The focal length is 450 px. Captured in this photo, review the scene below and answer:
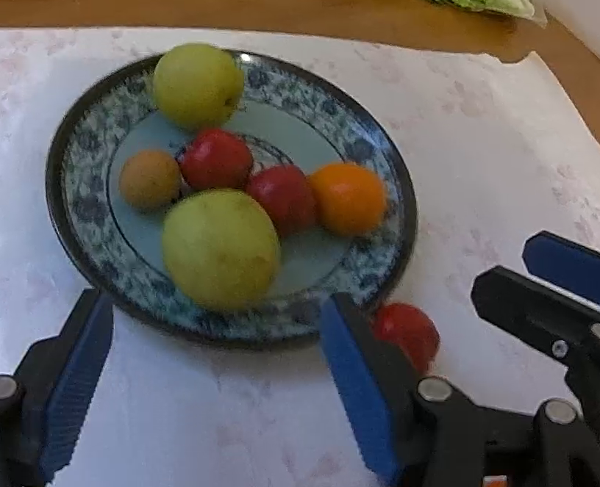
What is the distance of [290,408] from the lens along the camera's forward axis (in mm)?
171

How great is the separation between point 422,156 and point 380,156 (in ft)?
0.15

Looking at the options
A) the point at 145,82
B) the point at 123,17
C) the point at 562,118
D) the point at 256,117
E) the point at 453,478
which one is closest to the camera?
the point at 453,478

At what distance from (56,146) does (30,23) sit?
0.17 metres

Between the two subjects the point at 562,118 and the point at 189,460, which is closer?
the point at 189,460

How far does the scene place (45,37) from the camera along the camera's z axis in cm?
24.0

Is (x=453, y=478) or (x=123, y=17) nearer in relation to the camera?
(x=453, y=478)

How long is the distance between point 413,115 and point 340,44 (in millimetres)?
83

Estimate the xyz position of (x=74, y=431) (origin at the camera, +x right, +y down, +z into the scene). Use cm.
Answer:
(-4.3, 4.0, 7.8)

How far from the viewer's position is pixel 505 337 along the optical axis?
8.65 inches

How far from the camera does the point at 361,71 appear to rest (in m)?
0.30

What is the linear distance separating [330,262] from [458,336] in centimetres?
7.6

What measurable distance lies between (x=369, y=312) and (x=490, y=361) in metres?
0.08

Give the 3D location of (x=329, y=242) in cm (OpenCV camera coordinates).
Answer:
(1.4, -0.1, 21.0)

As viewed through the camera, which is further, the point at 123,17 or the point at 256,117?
the point at 123,17

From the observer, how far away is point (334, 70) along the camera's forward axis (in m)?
0.30

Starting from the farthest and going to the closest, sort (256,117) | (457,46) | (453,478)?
(457,46)
(256,117)
(453,478)

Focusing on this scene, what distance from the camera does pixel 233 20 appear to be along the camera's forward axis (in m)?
0.31

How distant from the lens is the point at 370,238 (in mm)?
215

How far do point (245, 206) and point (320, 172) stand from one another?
5.6cm

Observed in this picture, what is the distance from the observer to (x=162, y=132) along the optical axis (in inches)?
8.51

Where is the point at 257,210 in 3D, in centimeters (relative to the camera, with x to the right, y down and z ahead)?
(-1.5, -1.2, 16.0)

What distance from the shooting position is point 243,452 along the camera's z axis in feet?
0.51
